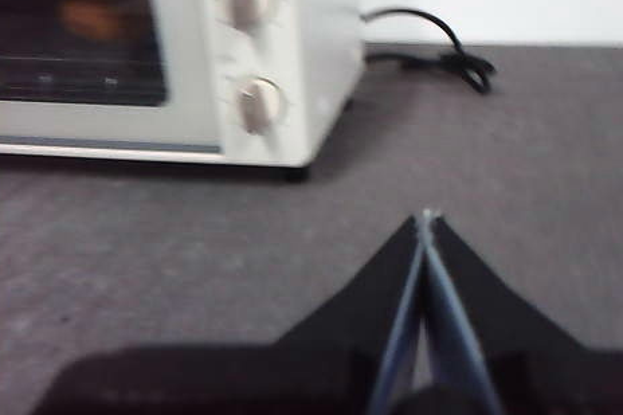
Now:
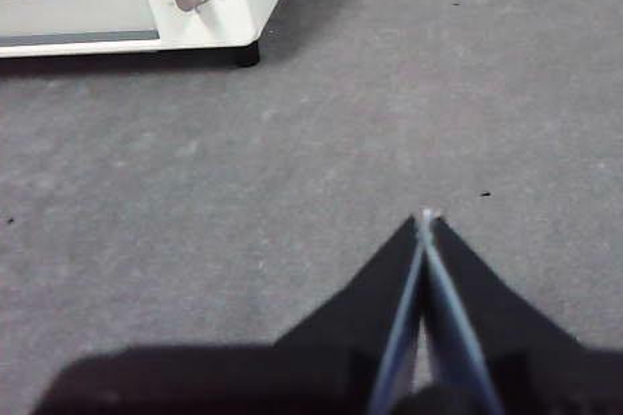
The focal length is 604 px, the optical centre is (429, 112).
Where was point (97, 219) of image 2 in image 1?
[146, 324]
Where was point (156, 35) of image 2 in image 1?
[219, 151]
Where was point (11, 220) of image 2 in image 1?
[65, 319]
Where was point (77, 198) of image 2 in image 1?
[130, 301]
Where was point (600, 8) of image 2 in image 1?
out of view
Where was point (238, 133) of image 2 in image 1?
[281, 250]
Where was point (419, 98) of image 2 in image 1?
hidden
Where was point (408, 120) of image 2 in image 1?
hidden
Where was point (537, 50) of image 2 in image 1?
[568, 192]
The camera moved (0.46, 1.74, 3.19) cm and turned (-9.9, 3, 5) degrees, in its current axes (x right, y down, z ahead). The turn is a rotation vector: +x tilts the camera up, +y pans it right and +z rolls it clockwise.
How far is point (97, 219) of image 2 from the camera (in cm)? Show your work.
Same point in image 1: (146, 324)
Lens distortion: small
Without the rotation = (146, 324) rotated by (9.9, -3, -5) degrees = (136, 240)
Disparity in x = 136 - 97 = 39 px
Pixels from centre = 136 - 429 = -293 px
Depth = (focal length × move right - pixels from centre × move ahead) / disparity = (604 × 0.46 - (-293) × 3.19) / 39 = (277.84 - (-934.67)) / 39 = 1212.51 / 39 = 31.1 cm
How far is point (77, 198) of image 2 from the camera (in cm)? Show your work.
Same point in image 1: (130, 301)
Lens distortion: small
Without the rotation = (130, 301) rotated by (9.9, -3, -5) degrees = (116, 221)
Disparity in x = 116 - 77 = 39 px
Pixels from centre = 116 - 429 = -313 px
Depth = (focal length × move right - pixels from centre × move ahead) / disparity = (604 × 0.46 - (-313) × 3.19) / 39 = (277.84 - (-998.47)) / 39 = 1276.31 / 39 = 32.7 cm
